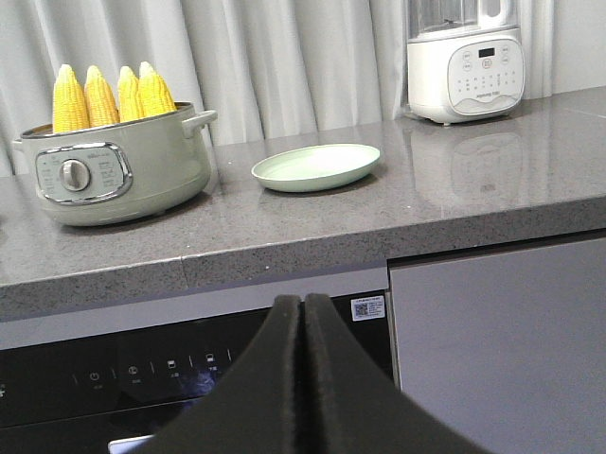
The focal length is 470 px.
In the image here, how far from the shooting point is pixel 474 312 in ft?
1.87

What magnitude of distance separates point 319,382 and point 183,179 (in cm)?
60.4

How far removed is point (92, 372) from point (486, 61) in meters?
0.82

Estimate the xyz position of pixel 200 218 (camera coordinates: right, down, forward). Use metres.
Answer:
(-0.137, 0.008, 0.632)

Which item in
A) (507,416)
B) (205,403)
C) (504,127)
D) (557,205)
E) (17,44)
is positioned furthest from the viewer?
(17,44)

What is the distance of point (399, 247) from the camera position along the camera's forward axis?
524mm

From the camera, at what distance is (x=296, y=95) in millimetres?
1093

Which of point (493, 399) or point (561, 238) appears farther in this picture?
point (493, 399)

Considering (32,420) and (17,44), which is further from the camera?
(17,44)

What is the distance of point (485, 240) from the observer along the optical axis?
525 millimetres

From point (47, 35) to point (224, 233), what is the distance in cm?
75.4

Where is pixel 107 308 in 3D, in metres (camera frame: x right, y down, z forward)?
(-0.224, 0.111, 0.543)

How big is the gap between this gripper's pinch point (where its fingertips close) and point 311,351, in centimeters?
2.7

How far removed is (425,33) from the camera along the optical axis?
0.98 metres

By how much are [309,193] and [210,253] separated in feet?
0.64

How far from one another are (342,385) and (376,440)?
1.6cm

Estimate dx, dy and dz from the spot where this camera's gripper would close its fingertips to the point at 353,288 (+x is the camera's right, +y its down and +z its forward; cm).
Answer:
(6.1, 6.0, 43.8)

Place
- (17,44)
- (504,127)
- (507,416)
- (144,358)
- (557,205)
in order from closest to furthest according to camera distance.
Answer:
(557,205) → (144,358) → (507,416) → (504,127) → (17,44)

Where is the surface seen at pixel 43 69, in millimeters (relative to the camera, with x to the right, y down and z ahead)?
(-588, -326, 1073)

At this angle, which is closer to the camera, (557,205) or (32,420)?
(557,205)

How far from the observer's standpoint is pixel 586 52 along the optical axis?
3.582 feet

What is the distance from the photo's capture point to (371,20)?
3.448 ft

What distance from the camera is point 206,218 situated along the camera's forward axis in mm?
628

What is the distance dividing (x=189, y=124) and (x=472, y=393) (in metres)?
0.52

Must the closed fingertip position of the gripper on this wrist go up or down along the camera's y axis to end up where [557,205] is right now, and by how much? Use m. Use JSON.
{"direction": "up", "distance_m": 0.038}

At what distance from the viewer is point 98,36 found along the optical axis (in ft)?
3.40

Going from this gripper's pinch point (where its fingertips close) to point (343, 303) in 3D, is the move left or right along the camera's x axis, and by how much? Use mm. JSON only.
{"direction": "right", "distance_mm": 49}
